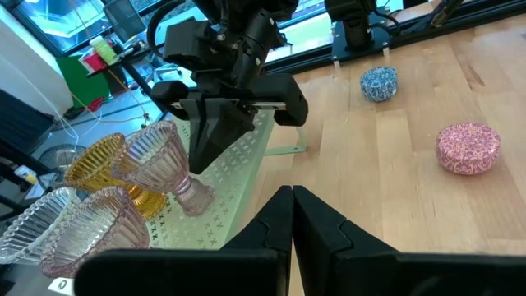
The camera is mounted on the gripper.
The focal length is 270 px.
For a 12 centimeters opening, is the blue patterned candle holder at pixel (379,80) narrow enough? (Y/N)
Y
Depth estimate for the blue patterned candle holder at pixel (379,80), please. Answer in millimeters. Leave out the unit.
469
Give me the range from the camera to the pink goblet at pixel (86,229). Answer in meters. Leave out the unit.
0.209
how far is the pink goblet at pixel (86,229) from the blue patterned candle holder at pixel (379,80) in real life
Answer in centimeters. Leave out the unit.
46.9
